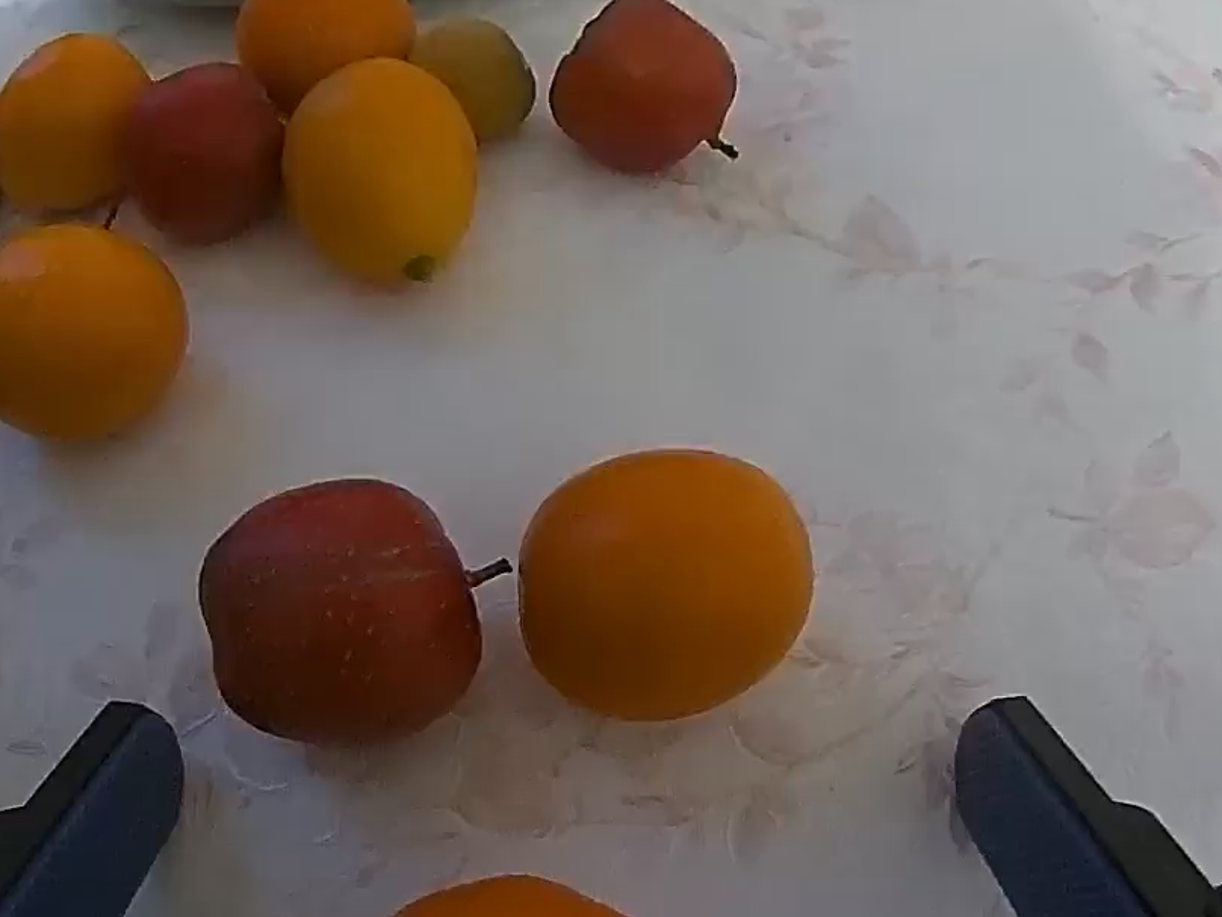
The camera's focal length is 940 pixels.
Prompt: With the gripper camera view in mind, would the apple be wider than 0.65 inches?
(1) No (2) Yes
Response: 2

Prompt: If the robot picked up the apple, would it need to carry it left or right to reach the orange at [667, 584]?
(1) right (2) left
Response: 1

